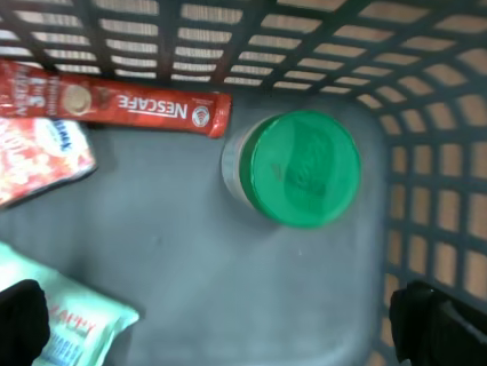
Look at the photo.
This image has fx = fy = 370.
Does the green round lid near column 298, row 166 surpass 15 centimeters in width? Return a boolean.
False
